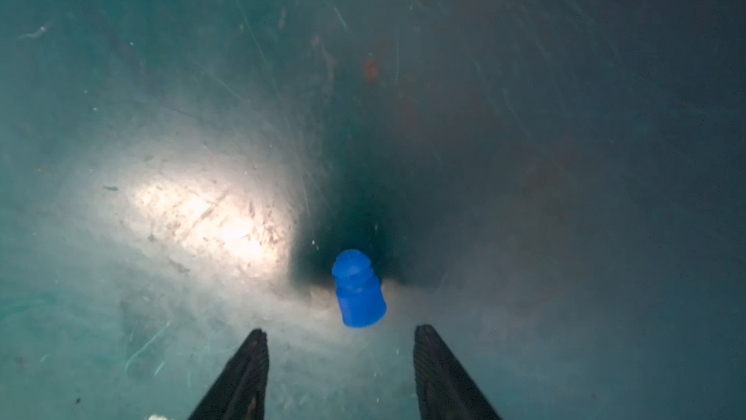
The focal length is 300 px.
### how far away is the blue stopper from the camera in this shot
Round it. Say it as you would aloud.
ten centimetres

